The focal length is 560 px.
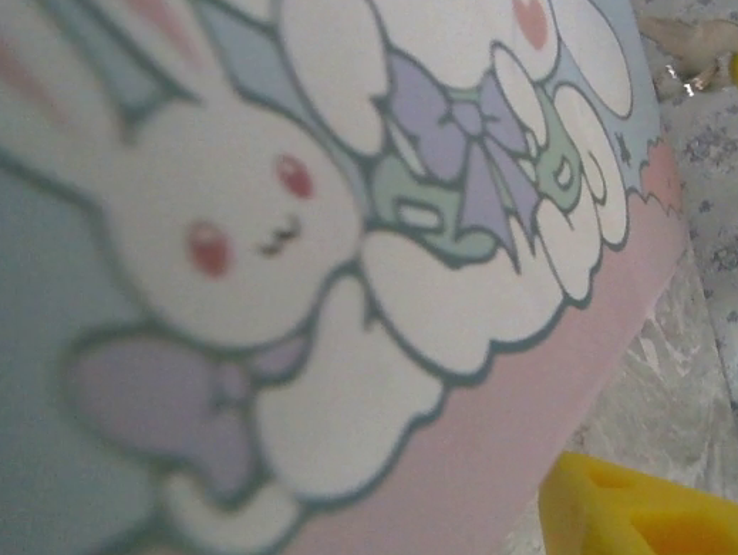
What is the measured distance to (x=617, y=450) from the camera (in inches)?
10.21

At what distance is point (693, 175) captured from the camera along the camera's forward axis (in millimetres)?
559

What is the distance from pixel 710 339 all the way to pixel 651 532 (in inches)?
19.77

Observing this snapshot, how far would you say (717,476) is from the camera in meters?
0.406

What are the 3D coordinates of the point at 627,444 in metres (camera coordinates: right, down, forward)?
(0.130, 0.084, 0.271)

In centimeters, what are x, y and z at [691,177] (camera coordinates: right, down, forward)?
(33.8, -10.5, 55.9)

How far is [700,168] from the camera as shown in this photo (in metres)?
0.554

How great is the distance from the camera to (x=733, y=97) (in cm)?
53.2

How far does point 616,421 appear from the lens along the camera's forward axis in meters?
0.265

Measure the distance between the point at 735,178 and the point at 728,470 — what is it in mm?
285

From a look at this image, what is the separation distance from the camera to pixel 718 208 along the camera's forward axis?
54.5 centimetres

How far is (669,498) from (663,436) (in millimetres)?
292

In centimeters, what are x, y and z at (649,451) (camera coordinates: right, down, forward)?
(15.3, 9.5, 29.4)

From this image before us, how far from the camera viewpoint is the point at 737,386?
0.543 metres

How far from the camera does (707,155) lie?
0.549 meters
